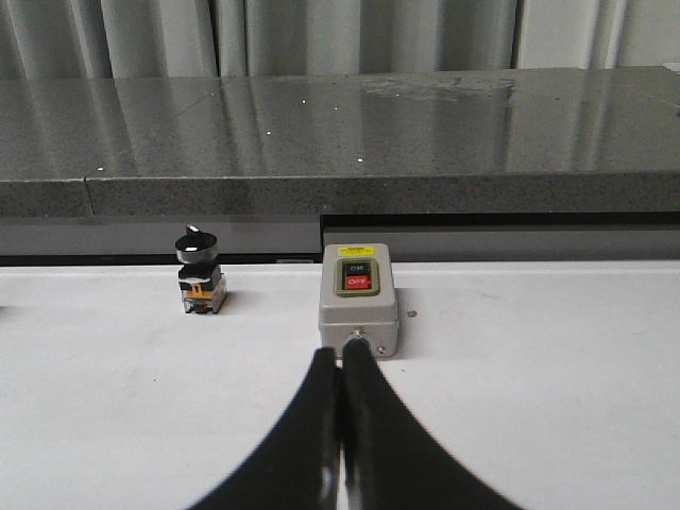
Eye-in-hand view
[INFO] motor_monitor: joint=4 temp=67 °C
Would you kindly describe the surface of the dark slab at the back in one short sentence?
It is glossy with a fine speckled texture.
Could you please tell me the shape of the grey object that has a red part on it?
A rectangular box
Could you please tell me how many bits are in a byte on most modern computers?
Eight bits
In this picture, how far from the camera is point column 411, row 410 in millimetres? Roughly is fine.
From the look of it, point column 411, row 410 is 350 millimeters from the camera.
Find the distance between point column 172, row 186 and the camera. [millimetres] Roughly is fine.
In camera coordinates, point column 172, row 186 has a depth of 497 millimeters.
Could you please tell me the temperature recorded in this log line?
67 °C
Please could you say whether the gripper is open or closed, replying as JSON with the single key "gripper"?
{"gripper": "closed"}
depth from camera for the red button at column 358, row 284
[millimetres] Roughly is fine.
The red button at column 358, row 284 has a depth from the camera of 394 millimeters.
